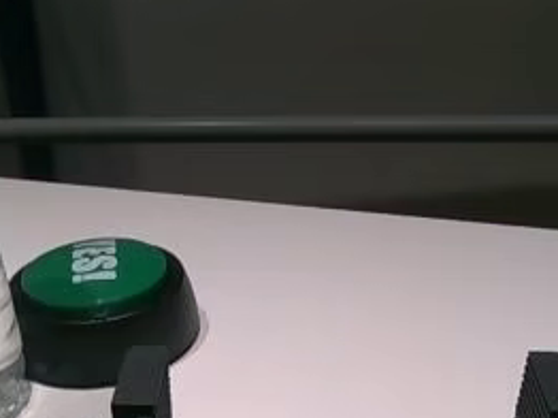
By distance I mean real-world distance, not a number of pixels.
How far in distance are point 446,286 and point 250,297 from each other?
0.10 metres

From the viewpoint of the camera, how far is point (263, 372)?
0.36 metres

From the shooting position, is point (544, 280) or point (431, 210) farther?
point (431, 210)

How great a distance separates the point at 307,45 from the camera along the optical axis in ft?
2.90

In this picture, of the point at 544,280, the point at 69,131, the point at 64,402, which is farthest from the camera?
the point at 69,131

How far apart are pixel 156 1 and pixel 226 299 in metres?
0.56

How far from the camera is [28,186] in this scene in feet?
1.91

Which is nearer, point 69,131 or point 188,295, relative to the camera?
point 188,295

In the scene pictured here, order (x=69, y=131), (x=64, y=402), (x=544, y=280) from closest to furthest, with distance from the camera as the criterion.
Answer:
1. (x=64, y=402)
2. (x=544, y=280)
3. (x=69, y=131)

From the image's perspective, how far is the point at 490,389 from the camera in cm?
34.6

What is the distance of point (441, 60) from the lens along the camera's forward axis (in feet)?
2.80

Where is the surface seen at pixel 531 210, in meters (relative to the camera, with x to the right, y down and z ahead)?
(0.272, 0.002, 0.903)

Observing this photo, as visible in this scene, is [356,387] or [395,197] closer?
[356,387]

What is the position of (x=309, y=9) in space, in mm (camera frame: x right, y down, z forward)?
(31, -200, 865)

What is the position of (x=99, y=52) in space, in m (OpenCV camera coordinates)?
(-0.199, -0.172, 0.947)

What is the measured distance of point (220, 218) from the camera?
51.8 cm

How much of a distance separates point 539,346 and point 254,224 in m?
0.19

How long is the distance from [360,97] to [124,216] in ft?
1.40

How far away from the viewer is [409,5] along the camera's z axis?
2.750 feet

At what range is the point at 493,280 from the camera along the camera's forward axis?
43.3 cm

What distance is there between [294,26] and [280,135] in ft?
0.54

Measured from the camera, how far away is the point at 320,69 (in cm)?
89.1

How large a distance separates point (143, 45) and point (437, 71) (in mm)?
318
